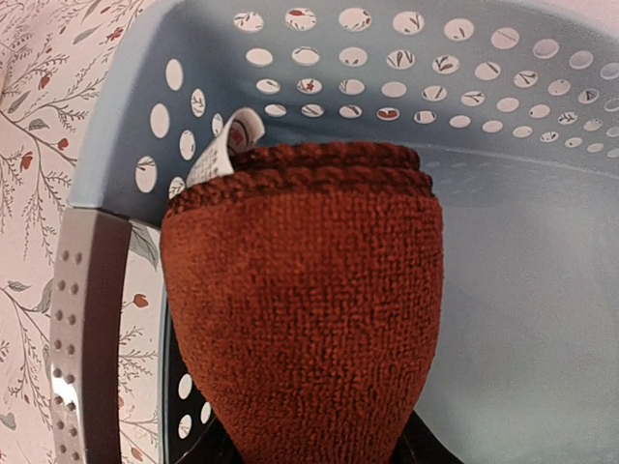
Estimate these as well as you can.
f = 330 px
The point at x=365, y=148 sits 6 centimeters from the camera.
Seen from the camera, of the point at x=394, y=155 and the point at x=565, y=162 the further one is the point at x=565, y=162.
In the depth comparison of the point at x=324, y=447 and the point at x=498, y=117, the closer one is the point at x=324, y=447.
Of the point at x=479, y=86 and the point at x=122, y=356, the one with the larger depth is the point at x=122, y=356.
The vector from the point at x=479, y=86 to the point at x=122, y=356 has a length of 19 centimeters.
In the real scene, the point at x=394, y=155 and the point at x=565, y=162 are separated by 13 centimeters, point to point.
